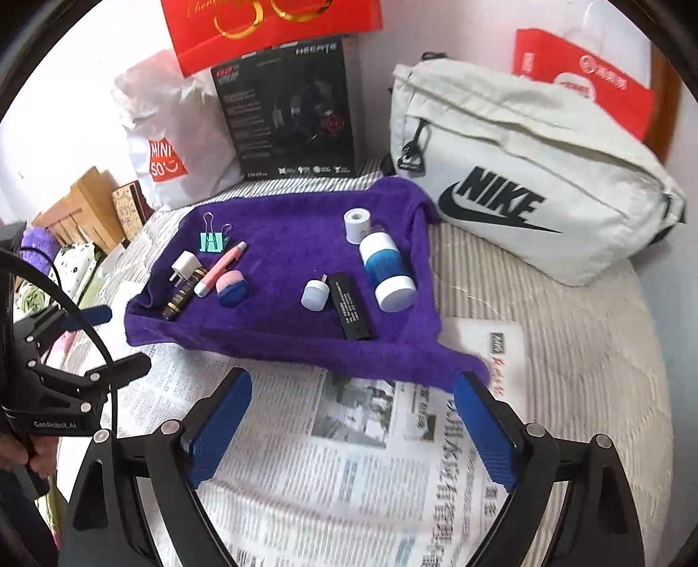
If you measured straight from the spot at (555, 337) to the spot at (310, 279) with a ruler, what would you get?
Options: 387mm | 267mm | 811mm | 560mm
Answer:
267mm
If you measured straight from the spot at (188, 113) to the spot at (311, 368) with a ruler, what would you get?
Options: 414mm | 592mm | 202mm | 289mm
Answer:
414mm
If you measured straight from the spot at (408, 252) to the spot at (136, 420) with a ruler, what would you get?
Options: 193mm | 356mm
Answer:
356mm
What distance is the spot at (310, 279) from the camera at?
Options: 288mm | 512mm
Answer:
288mm
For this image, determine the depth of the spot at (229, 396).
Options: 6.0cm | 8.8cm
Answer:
8.8cm
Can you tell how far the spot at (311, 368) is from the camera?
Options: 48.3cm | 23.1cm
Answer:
23.1cm
